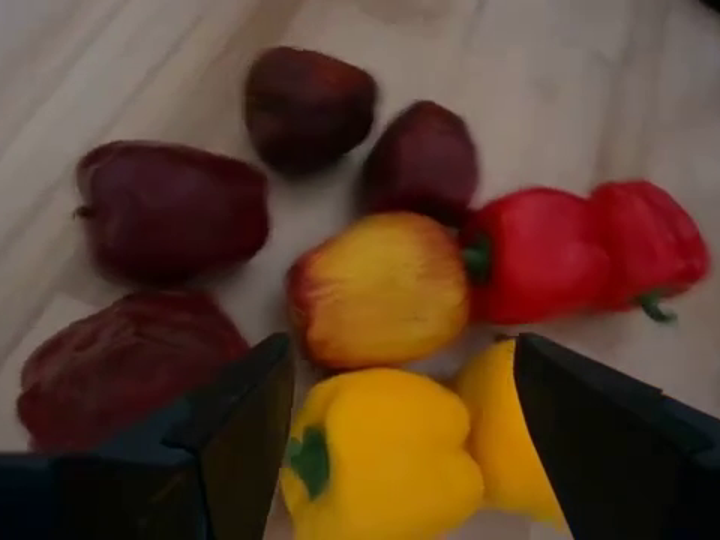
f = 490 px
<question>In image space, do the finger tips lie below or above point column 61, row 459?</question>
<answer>above</answer>
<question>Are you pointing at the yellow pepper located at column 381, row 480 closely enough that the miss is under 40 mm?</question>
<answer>no</answer>
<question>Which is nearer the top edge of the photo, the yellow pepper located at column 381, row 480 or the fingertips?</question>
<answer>the fingertips</answer>
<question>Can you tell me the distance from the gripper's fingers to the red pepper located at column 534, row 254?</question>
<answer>about 152 mm</answer>
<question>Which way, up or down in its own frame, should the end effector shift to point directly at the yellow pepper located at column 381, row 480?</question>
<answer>down</answer>
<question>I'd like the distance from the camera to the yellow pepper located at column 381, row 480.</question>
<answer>about 183 mm</answer>
